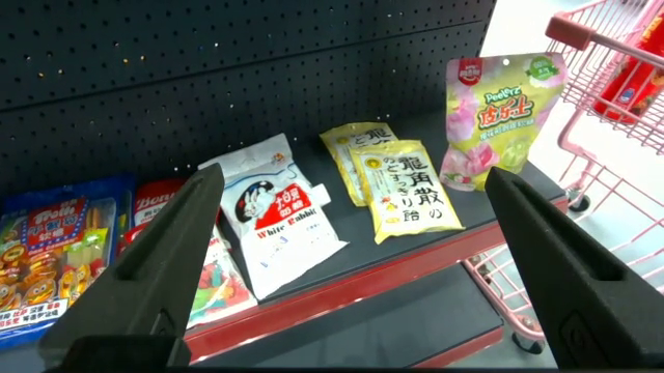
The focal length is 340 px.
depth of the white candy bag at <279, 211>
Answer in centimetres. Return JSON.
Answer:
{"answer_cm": 47.1}
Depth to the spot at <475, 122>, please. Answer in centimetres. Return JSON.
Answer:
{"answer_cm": 47.9}
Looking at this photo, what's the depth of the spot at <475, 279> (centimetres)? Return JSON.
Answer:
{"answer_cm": 87.3}
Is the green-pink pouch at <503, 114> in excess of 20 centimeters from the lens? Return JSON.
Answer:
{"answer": true}
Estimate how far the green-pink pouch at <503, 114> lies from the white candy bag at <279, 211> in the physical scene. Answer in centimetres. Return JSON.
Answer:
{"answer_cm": 34.7}
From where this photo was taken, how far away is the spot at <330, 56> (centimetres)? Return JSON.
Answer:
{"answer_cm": 55.1}
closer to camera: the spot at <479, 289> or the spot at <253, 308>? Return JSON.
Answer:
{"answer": "spot at <253, 308>"}
